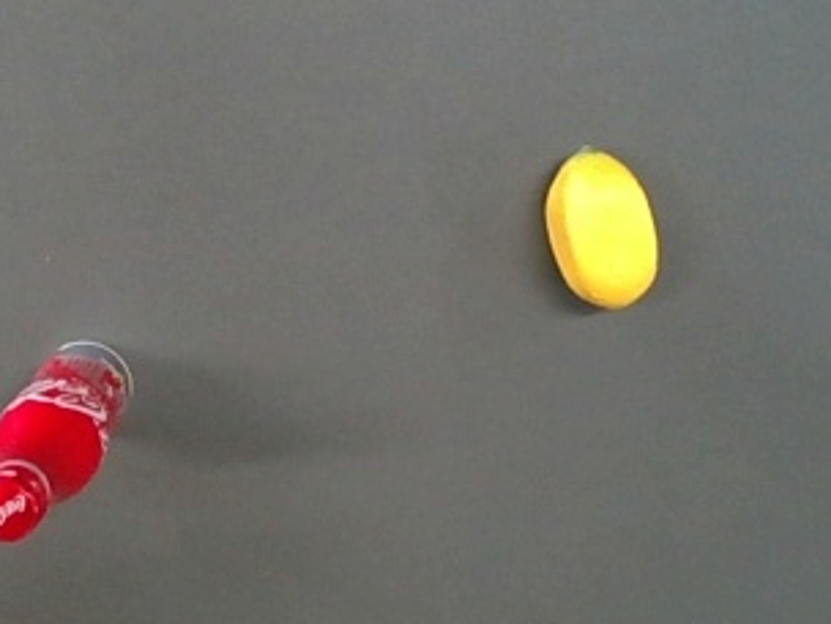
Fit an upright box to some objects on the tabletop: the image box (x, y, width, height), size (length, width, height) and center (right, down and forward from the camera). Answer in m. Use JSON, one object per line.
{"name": "yellow lemon", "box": [544, 148, 115, 161], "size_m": [0.081, 0.051, 0.041], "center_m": [0.095, -0.044, 0.582]}

